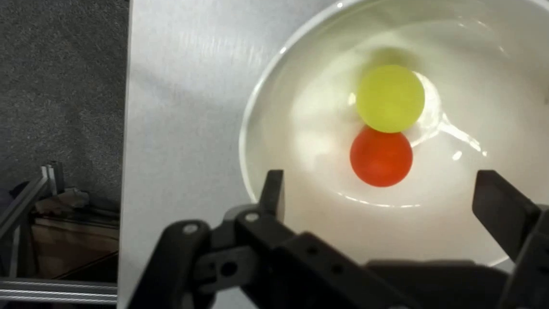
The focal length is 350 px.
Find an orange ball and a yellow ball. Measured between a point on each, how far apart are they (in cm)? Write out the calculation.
Orange ball: at (381, 159), depth ≈ 21.3 cm
Yellow ball: at (389, 98), depth ≈ 18.5 cm
Gap across the image ≈ 3.4 cm
Depth gap = 21.3 − 18.5 = 2.8 cm
Distance = √(gap across the image² + depth gap²) = √(3.4² + 2.8²) = 4.4 cm
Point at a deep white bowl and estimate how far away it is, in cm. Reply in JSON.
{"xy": [298, 222], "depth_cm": 21.1}
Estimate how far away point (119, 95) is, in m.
1.067
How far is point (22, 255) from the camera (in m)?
1.245
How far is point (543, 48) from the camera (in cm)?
15.7
